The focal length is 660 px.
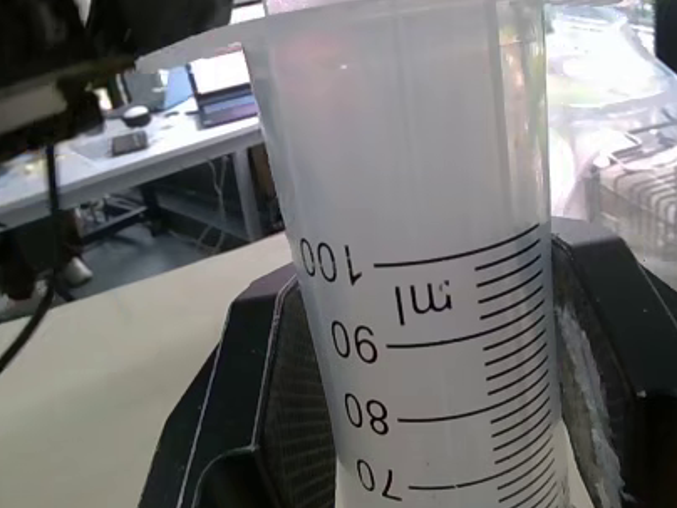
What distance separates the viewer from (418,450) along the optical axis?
81mm

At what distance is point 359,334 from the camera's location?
0.077 m

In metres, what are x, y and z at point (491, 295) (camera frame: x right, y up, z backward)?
(0.017, -0.005, -0.075)

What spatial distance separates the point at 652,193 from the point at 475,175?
0.405 meters

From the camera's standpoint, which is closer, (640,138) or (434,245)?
(434,245)

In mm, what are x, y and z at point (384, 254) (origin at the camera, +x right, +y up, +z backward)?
(5, 0, -73)

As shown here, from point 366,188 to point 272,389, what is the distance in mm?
23

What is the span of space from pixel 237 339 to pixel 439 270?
24 mm

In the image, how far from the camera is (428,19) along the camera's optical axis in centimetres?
6.6

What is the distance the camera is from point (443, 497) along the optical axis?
8.3 centimetres

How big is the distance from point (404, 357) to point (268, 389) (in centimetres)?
1.7

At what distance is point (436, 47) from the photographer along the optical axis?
0.219ft

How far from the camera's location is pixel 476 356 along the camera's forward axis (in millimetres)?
76

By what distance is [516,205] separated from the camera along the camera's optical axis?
2.90 inches

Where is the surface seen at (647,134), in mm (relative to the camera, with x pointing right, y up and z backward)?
(218, 84, -457)

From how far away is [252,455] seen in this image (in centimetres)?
6.2

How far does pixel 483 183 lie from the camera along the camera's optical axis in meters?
0.071

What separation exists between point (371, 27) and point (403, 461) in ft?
0.168

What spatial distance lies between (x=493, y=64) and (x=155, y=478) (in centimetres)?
5.3

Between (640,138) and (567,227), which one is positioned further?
(640,138)
